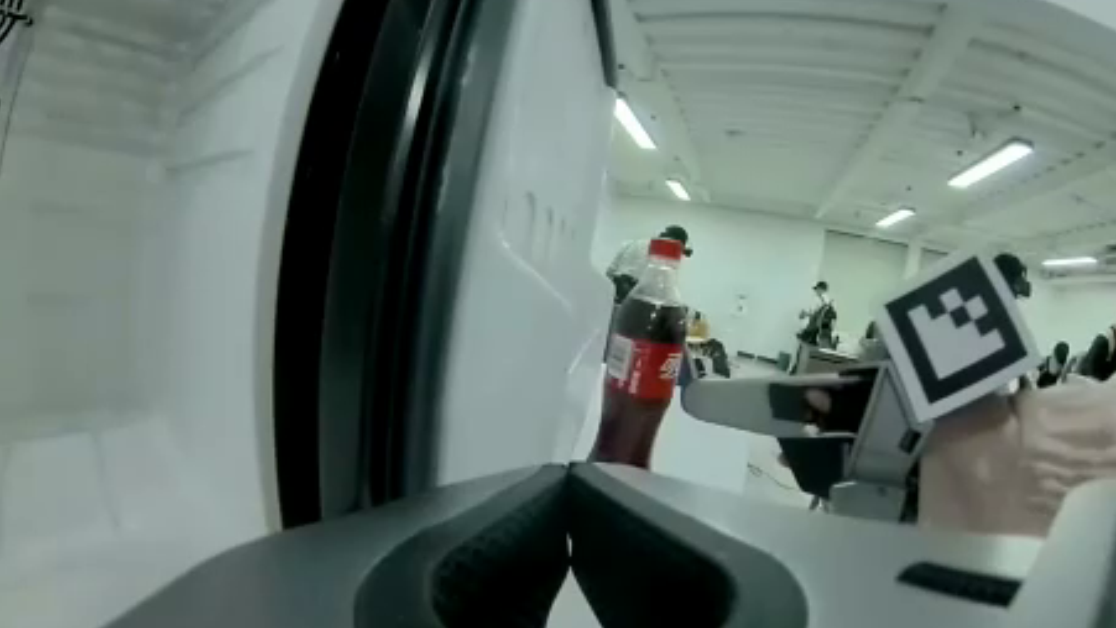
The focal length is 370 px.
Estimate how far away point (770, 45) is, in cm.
208.1
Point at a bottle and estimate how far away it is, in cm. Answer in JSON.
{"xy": [647, 354], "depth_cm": 28.9}
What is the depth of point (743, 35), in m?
2.070
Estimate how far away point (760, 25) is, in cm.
192.0
